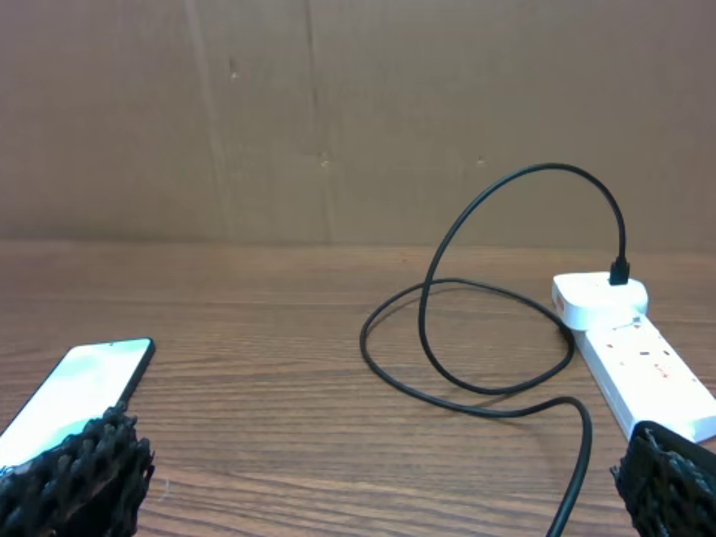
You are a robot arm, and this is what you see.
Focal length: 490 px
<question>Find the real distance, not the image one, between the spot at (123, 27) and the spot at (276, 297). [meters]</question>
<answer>0.377 metres.</answer>
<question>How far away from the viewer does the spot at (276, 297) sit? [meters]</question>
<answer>0.532 metres.</answer>
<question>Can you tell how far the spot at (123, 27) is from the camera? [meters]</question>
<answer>0.592 metres.</answer>
